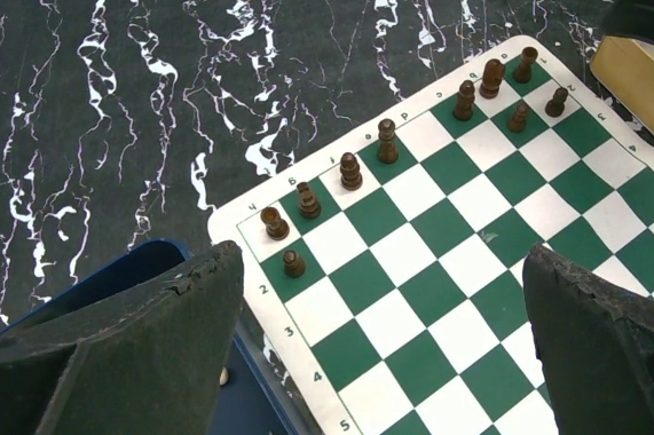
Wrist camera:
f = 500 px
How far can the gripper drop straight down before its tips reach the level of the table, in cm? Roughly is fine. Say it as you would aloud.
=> Twenty-one centimetres
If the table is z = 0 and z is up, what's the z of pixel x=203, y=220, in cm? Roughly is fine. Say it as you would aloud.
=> Zero centimetres
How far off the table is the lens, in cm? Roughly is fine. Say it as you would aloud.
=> Thirty-six centimetres
